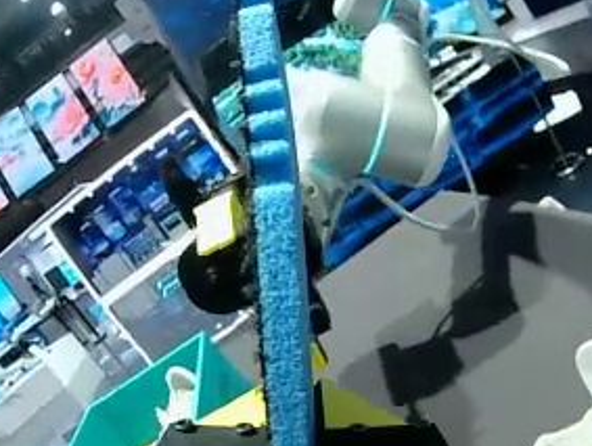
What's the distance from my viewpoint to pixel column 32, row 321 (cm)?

541cm

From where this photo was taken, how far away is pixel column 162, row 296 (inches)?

224in

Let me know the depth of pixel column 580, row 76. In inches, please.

128in

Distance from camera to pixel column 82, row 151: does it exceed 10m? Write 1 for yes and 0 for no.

0

